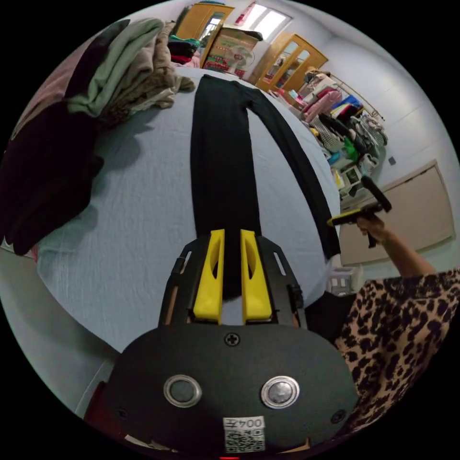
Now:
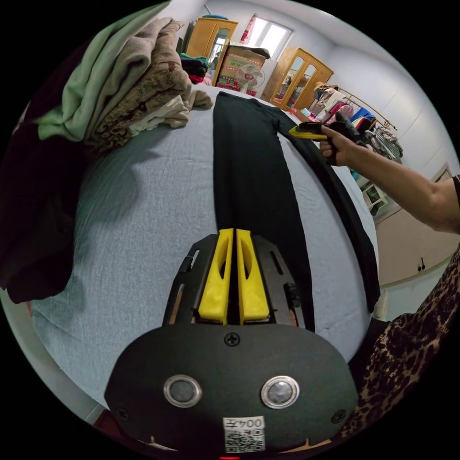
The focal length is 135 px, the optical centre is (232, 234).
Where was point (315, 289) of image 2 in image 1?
[262, 219]
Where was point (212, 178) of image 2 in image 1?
[189, 143]
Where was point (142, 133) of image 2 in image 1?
[138, 112]
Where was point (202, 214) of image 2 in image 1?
[181, 163]
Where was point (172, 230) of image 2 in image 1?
[161, 172]
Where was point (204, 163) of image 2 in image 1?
[184, 133]
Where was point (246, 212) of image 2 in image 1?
[211, 163]
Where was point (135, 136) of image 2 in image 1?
[133, 114]
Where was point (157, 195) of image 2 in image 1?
[152, 152]
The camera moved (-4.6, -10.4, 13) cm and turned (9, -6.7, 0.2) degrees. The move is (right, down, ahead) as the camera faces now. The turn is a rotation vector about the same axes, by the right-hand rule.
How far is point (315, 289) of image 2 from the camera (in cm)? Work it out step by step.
Match in image 1: (262, 219)
Lens distortion: too large to triangulate
Depth: about 25.2 cm
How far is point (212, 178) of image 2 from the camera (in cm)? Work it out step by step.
Match in image 1: (189, 143)
Lens distortion: too large to triangulate
Depth: about 27.6 cm
